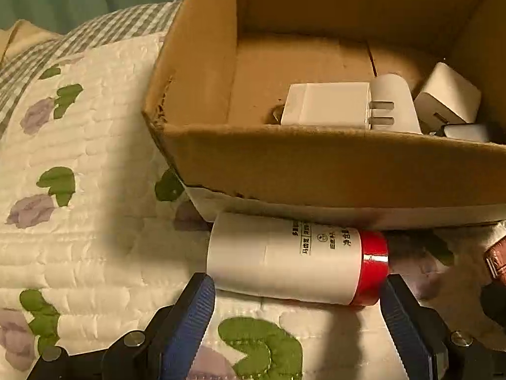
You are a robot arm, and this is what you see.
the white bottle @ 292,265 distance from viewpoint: 11.1 cm
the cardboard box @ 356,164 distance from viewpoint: 8.4 cm
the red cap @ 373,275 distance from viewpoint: 11.2 cm
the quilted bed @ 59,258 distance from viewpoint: 12.5 cm
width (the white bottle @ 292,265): 3.1 cm
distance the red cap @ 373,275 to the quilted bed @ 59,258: 15.7 cm
